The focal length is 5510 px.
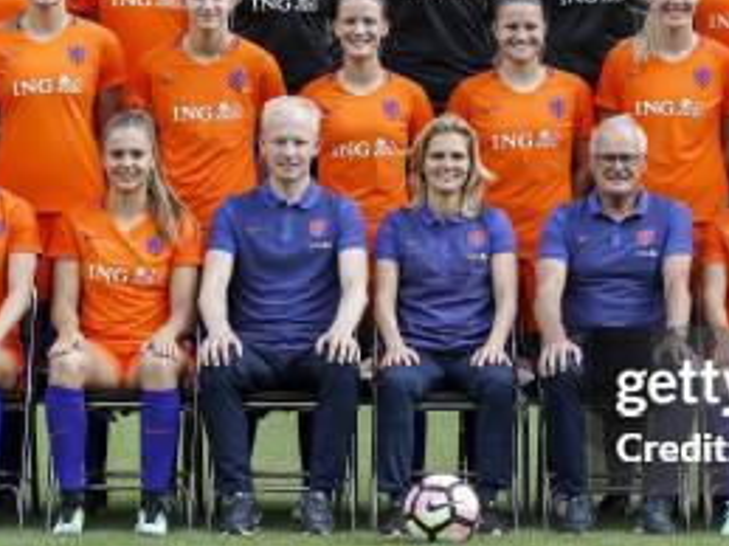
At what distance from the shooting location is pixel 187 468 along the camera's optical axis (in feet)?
59.7

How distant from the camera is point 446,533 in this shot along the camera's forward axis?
1693 cm

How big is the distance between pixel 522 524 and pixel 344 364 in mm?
1136

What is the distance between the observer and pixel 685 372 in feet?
57.9

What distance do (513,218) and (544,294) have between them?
3.54 ft

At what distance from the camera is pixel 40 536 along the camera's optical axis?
57.2ft

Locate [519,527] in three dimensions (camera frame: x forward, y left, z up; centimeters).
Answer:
(1794, -50, -83)

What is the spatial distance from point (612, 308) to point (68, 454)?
5.99 feet

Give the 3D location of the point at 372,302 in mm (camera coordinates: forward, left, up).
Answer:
(18096, -28, -97)

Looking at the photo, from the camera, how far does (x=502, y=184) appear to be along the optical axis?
61.4 feet

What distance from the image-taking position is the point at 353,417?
686 inches

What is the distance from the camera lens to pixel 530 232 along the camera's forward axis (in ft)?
61.3

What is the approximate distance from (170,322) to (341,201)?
2.24 feet

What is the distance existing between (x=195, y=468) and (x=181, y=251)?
720mm

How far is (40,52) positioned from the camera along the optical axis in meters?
18.2

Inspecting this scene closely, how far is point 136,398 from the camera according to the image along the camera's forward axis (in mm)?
17717

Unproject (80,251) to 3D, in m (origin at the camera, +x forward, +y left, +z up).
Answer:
(17.93, 0.92, 0.07)

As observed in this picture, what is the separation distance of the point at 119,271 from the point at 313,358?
2.54 ft
